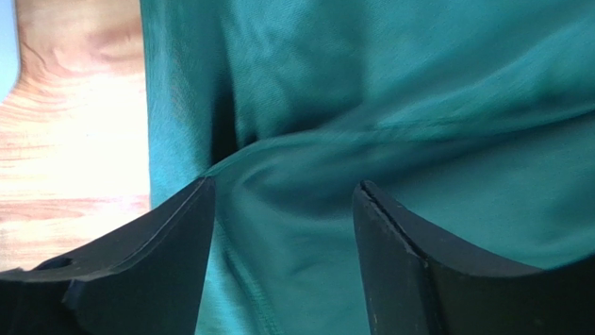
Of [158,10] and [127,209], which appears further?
[127,209]

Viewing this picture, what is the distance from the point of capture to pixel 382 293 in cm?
10.8

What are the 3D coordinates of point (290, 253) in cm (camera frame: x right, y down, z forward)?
(-0.4, 4.8, 23.4)

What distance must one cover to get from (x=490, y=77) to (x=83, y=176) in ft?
0.763

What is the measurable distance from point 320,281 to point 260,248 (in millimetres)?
41

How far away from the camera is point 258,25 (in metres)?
0.200

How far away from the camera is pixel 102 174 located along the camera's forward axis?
0.240 m

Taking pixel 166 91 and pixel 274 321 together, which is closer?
pixel 166 91

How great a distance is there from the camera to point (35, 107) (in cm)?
22.9

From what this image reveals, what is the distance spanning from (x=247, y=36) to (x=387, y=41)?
70 millimetres

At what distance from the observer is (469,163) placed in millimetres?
207

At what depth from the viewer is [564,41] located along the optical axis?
0.188m

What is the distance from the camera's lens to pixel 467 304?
0.189ft

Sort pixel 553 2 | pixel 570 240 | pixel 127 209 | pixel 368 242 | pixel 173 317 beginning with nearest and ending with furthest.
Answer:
pixel 173 317 → pixel 368 242 → pixel 553 2 → pixel 570 240 → pixel 127 209

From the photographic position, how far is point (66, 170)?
9.51 inches

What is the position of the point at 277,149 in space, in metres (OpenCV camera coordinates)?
(-0.010, -0.010, 0.211)

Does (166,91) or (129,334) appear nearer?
(129,334)

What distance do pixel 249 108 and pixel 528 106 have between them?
139mm

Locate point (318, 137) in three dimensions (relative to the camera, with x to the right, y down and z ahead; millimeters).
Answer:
(10, -16, 208)

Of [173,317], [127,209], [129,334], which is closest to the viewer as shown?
[129,334]

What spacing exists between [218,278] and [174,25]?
5.54 inches

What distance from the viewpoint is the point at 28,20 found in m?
0.212
